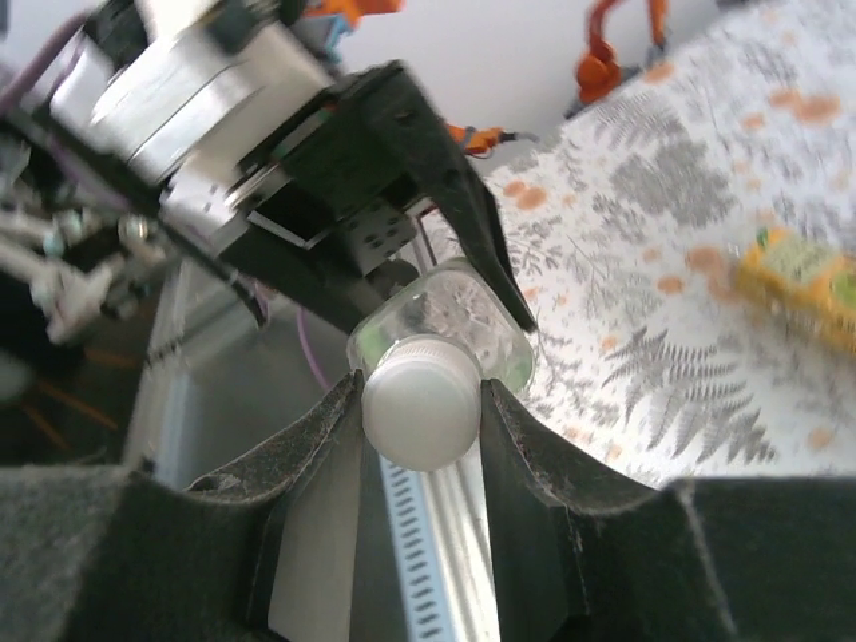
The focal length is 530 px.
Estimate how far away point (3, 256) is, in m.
1.144
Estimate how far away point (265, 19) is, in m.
0.153
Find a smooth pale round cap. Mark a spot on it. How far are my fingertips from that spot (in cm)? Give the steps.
Where the fingertips would meet: pixel (424, 386), depth ≈ 14.9 cm
Smooth pale round cap: pixel (420, 395), depth ≈ 13.7 cm
Ahead = object depth - fingertip depth = 13.7 - 14.9 = -1.2 cm
Right of the fingertips ≈ -0.1 cm
Down from the fingertips ≈ 0.1 cm
Total distance = sqrt(ahead^2 + right^2 + down^2) = sqrt((-1.2)^2 + (-0.1)^2 + 0.1^2) = 1.2 cm
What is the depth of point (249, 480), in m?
0.074
